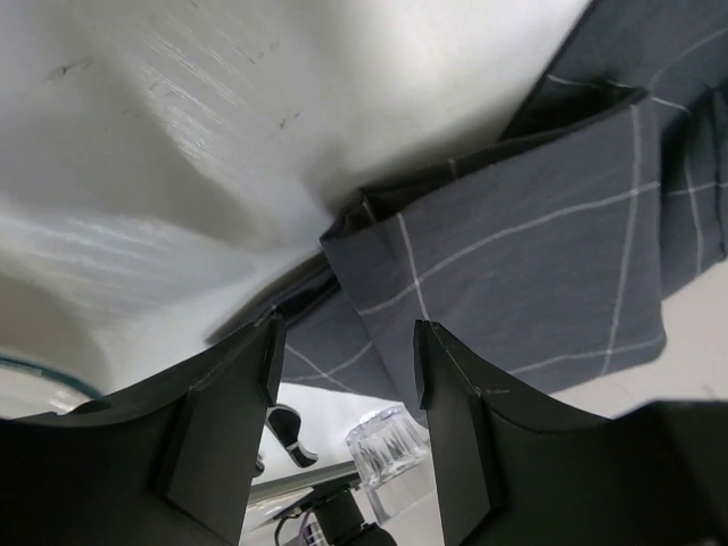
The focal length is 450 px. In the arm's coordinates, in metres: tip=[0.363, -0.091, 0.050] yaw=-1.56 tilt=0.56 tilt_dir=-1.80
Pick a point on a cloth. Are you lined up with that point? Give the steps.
Cloth: pixel (542, 243)
Going straight down, the gripper lands at: (297, 251)
Error right in the picture ≈ 0.087 m
Error up in the picture ≈ -0.009 m
Picture right, in the arm's axes = (cos(yaw), sin(yaw)) = (cos(-1.56), sin(-1.56)) = (0.011, -1.000)
Picture up, in the arm's axes = (-sin(yaw), cos(yaw)) = (1.000, 0.011)
Move = error right · picture right + error up · picture up = 0.087 · (0.011, -1.000) + (-0.009) · (1.000, 0.011) = (-0.008, -0.087) m
Goal = tip + move = (0.363, -0.091) + (-0.008, -0.087) = (0.355, -0.178) m
Length of the move = √((-0.008)² + (-0.087)²) = 0.087 m
Lined up (within 0.02 m)? 0.087 ≥ 0.02, so no
